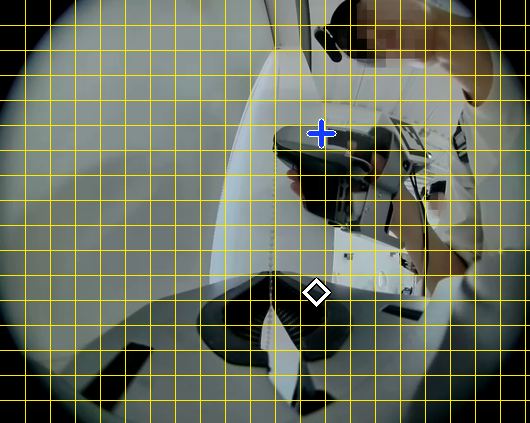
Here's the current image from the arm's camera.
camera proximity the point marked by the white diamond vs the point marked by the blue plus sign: The point marked by the white diamond
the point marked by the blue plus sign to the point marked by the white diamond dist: 13.5 cm
